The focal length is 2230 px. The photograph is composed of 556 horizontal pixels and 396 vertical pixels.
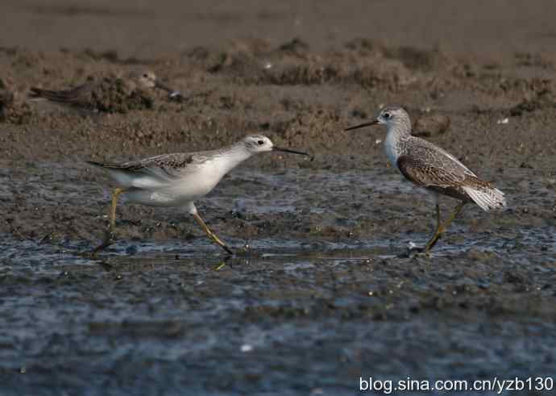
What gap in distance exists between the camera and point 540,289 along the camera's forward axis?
15.3m

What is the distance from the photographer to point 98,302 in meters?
14.8

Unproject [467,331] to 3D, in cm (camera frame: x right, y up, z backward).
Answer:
(118, -83, -1386)

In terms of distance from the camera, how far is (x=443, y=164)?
17969mm

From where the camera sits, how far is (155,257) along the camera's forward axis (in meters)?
17.2

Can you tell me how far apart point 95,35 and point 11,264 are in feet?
68.3

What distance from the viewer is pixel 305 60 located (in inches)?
1187

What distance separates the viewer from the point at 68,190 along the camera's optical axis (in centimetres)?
2097

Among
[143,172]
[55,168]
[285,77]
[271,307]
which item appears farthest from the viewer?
[285,77]

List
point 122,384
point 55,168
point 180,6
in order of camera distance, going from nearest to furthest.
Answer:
1. point 122,384
2. point 55,168
3. point 180,6

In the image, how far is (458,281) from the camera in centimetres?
1560

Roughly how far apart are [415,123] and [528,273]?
28.4 feet

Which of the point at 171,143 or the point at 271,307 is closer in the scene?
the point at 271,307

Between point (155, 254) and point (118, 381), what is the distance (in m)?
5.05

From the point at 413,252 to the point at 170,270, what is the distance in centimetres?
235

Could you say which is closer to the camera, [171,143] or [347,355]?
[347,355]

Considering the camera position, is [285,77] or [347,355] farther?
[285,77]

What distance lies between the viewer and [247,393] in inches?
483

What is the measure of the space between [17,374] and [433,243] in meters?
5.97

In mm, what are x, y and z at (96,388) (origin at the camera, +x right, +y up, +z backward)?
(-1000, -1047, -12250)

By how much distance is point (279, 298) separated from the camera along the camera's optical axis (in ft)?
49.0

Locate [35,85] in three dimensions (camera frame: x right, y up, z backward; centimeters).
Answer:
(-308, 143, -2831)

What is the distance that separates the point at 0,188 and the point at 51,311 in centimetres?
660
